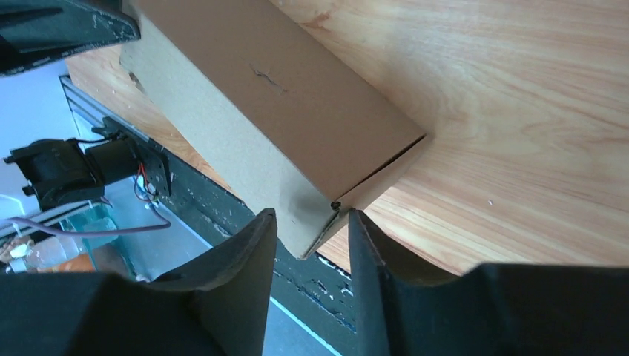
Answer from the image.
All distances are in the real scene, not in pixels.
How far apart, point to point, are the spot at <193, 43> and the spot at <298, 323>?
around 33.6 cm
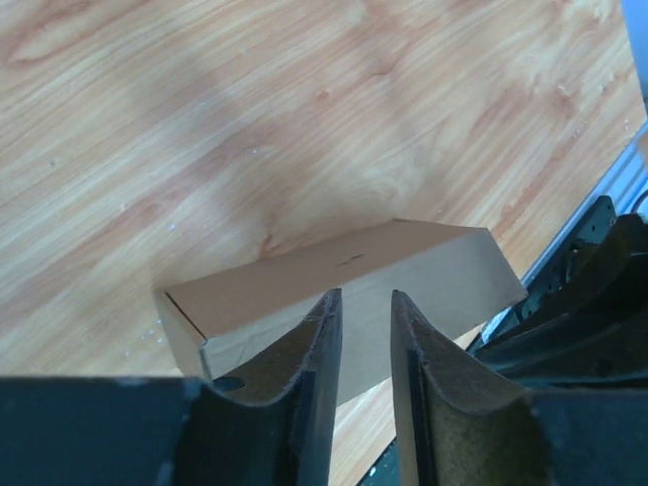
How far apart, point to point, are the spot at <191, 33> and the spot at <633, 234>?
around 25.1 cm
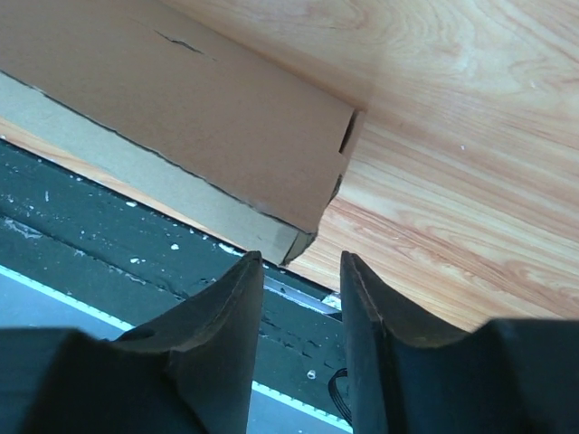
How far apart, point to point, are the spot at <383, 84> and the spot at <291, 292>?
around 15.9 cm
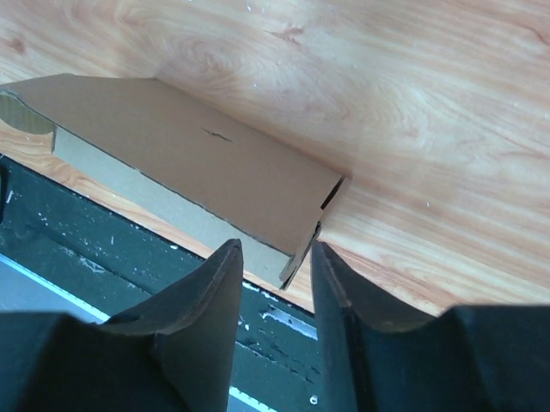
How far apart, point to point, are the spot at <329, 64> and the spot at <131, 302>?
around 29.8 cm
